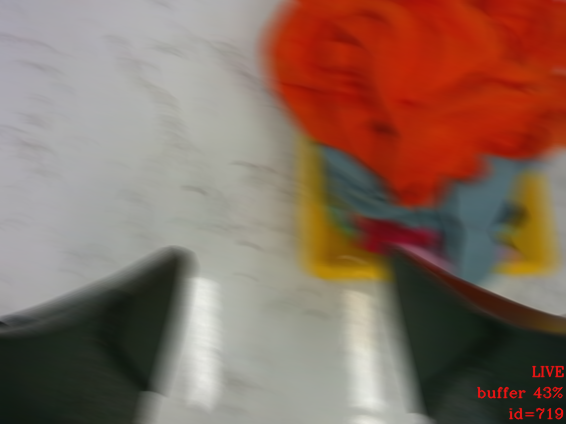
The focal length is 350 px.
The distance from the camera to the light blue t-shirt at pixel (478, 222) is 30 centimetres.
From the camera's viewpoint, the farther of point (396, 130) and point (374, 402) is point (374, 402).
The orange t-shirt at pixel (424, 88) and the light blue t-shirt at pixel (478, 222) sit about 12 centimetres from each other.
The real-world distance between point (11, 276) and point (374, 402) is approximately 40 centimetres.
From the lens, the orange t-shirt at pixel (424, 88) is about 28 centimetres away.
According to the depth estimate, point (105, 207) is 38 centimetres from the camera.
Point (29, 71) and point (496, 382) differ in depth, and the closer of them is point (496, 382).
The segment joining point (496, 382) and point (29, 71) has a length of 52 centimetres.
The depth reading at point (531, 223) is 35 centimetres.
